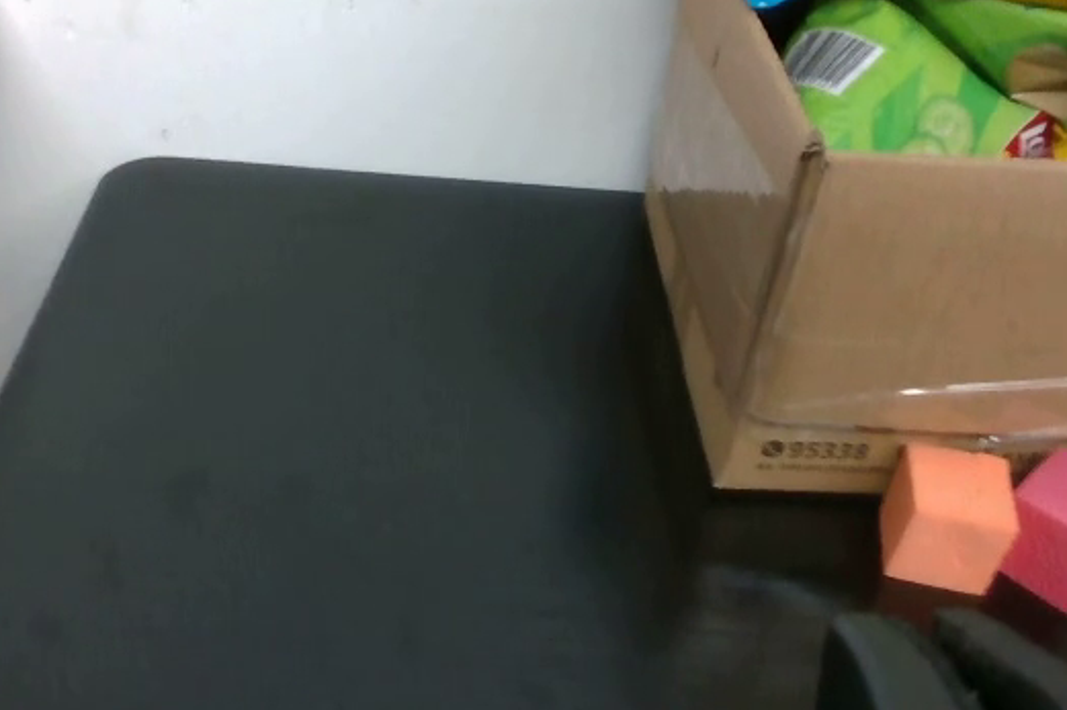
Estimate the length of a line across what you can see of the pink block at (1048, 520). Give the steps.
Physical span ≈ 5.1 cm
Edges: (1048, 461), (1048, 602)
Apparent span = 602 − 461 = 141 px
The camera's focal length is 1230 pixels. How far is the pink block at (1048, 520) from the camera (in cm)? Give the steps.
Distance from the camera = focal length × physical span / apparent span = 1230 × 5.1 / 141 = 44.5 cm
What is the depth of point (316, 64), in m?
0.612
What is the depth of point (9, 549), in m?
0.437
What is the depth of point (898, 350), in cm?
42.6
